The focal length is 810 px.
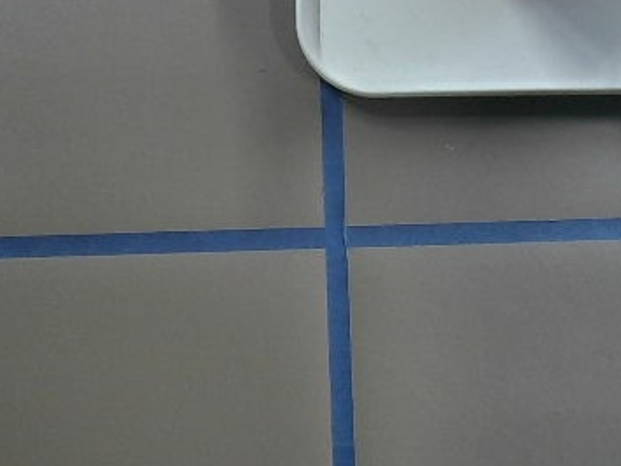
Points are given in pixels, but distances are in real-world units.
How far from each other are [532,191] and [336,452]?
14.9cm

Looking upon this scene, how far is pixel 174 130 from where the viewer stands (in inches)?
14.75

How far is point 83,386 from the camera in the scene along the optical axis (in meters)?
0.359

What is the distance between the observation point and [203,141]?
375 millimetres

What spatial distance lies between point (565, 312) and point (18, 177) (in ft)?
0.842

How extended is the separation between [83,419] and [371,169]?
0.173m

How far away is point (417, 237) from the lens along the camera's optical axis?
374 mm

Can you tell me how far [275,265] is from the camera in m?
0.370

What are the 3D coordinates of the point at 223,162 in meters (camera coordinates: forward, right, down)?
(0.374, -0.040, -0.032)

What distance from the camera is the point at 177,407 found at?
1.181ft

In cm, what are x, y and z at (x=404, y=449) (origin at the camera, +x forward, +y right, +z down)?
(36.2, 4.2, 9.7)

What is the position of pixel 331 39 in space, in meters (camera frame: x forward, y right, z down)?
(0.377, 0.009, -0.088)

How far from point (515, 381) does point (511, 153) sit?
0.341 feet

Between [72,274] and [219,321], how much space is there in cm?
7.0

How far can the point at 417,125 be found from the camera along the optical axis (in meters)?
0.379

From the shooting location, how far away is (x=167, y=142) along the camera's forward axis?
0.374 m

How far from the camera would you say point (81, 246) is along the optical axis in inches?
14.45

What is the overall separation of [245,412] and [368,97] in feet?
0.506
